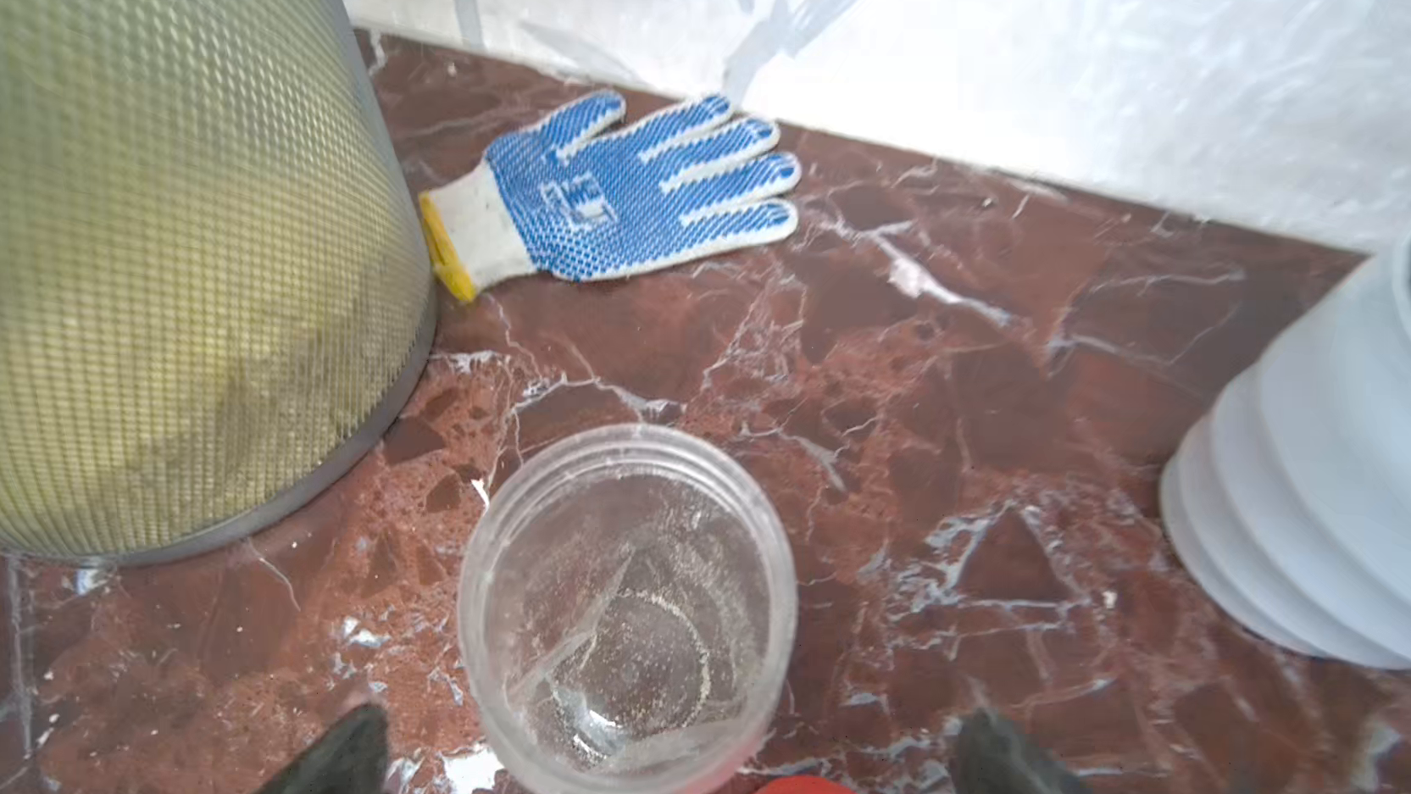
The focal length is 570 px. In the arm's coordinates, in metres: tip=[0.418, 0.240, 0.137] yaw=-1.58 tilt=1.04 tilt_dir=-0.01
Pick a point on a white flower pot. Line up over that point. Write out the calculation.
White flower pot: at (1324, 510)
Going straight down, the gripper lands at: (666, 769)
Offset right in the image: about 0.199 m
Offset up in the image: about 0.063 m
Image right, in the arm's axes = (cos(yaw), sin(yaw)) = (cos(-1.58), sin(-1.58)) = (-0.009, -1.000)
Image up, in the arm's axes = (-sin(yaw), cos(yaw)) = (1.000, -0.009)
Move = offset right * image right + offset up * image up = 0.199 * (-0.009, -1.000) + 0.063 * (1.000, -0.009) = (0.061, -0.200) m
Goal = tip + move = (0.418, 0.240) + (0.061, -0.200) = (0.479, 0.040) m
Distance to move = sqrt(0.061^2 + (-0.200)^2) = 0.209 m
Lined up before moving (within 0.02 m)? 0.209 >= 0.02, so no
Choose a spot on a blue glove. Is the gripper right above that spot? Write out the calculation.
Blue glove: at (621, 192)
Going straight down, the gripper lands at: (666, 769)
Offset right in the image: about -0.030 m
Offset up in the image: about 0.267 m
Image right, in the arm's axes = (cos(yaw), sin(yaw)) = (cos(-1.58), sin(-1.58)) = (-0.009, -1.000)
Image up, in the arm's axes = (-sin(yaw), cos(yaw)) = (1.000, -0.009)
Move = offset right * image right + offset up * image up = -0.030 * (-0.009, -1.000) + 0.267 * (1.000, -0.009) = (0.267, 0.028) m
Goal = tip + move = (0.418, 0.240) + (0.267, 0.028) = (0.685, 0.268) m
Distance to move = sqrt(0.267^2 + 0.028^2) = 0.268 m
Lined up (within 0.02 m)? 0.268 >= 0.02, so no
